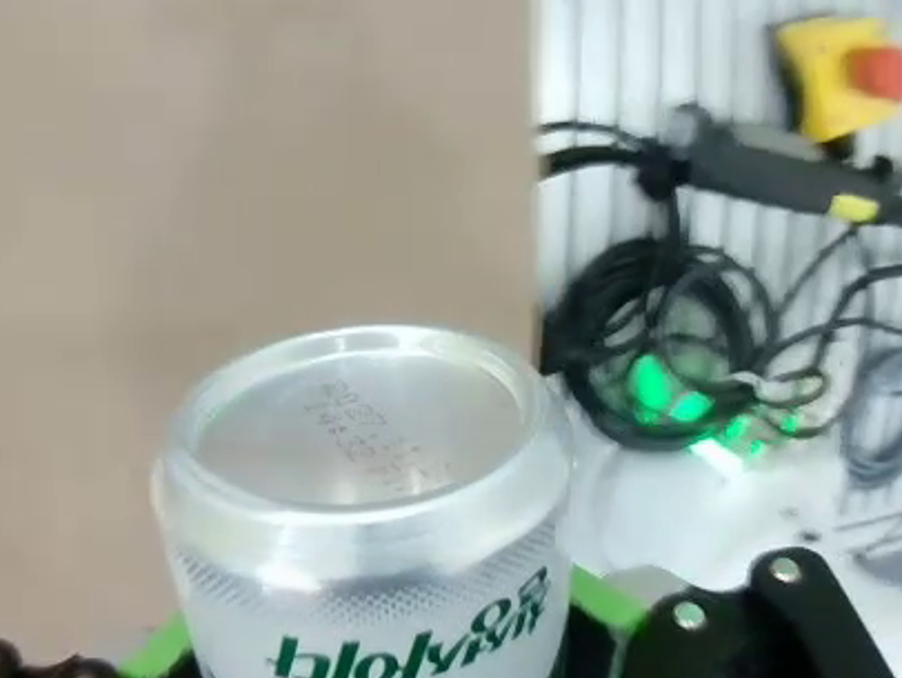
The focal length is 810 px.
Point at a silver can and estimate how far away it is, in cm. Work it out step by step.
Position in the image: (365, 481)
Endpoints: (174, 575), (560, 551)
Apparent span = √((560 − 174)² + (575 − 551)²) = 387 px
Actual span ≈ 4.8 cm
Depth = focal length × actual span ÷ apparent span = 810 × 4.8 ÷ 387 = 10.0 cm
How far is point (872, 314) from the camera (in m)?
0.53
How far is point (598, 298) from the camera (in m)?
0.51
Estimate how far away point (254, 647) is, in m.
0.09
